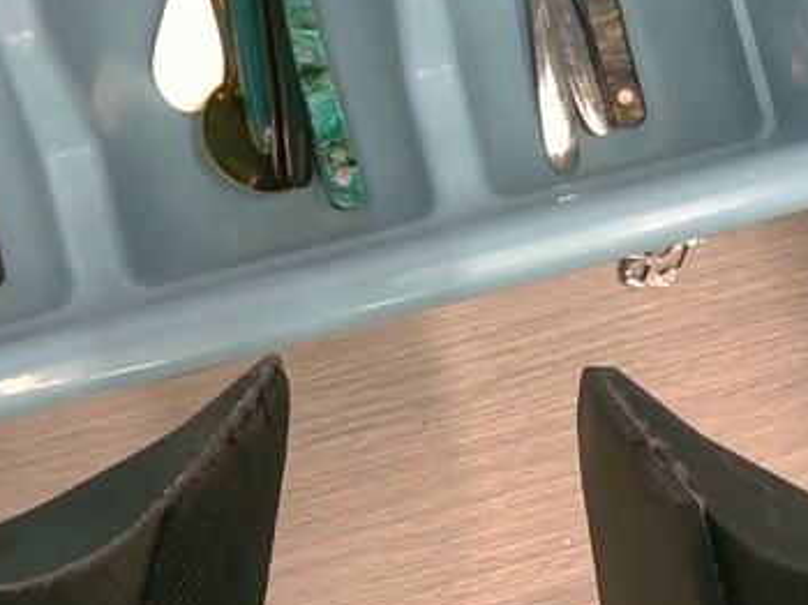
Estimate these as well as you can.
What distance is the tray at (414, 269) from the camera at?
Approximately 0.261 m.
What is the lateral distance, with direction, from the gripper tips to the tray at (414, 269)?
It's 0.009 m to the left.
